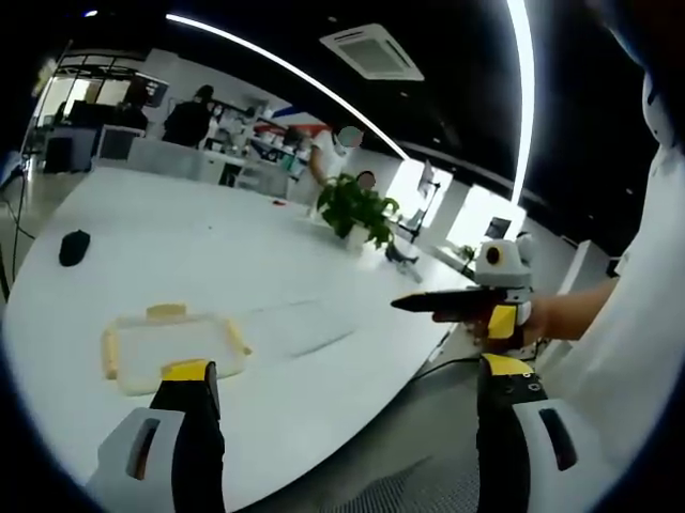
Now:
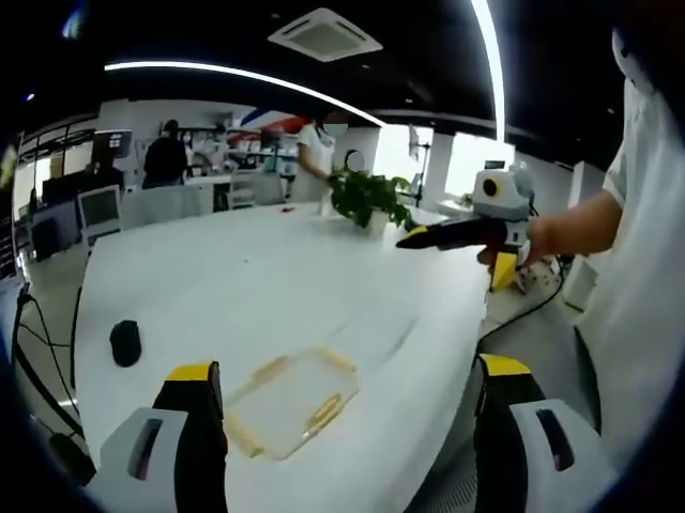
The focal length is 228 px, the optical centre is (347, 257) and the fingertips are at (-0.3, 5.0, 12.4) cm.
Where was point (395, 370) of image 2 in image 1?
[297, 370]
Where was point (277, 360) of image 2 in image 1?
[176, 307]
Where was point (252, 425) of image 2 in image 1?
[122, 352]
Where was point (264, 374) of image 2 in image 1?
[159, 316]
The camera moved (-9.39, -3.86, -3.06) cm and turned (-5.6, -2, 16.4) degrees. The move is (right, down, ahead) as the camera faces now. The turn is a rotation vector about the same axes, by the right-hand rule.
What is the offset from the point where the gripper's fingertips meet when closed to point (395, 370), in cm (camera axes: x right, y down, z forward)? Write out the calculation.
Match in image 1: (297, 370)
Lens distortion: too large to triangulate
Estimated depth ~ 32.2 cm
Right of the camera ~ 7.5 cm
Down from the camera ~ 17.9 cm
From the fingertips = (right, down, depth) - fingertips = (7.5, 17.9, 32.2) - (-0.3, 5.0, 12.4) = (7.8, 12.9, 19.8) cm
Between the fingers? no
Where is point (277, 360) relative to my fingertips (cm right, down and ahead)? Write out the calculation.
Match in image 1: (176, 307)
Lens distortion: too large to triangulate
Estimated depth ~ 27.3 cm
Right of the camera ~ -9.4 cm
Down from the camera ~ 13.9 cm
From the fingertips = (right, down, depth) - fingertips = (-9.4, 13.9, 27.3) - (-0.3, 5.0, 12.4) = (-9.1, 8.9, 14.9) cm
Between the fingers? no
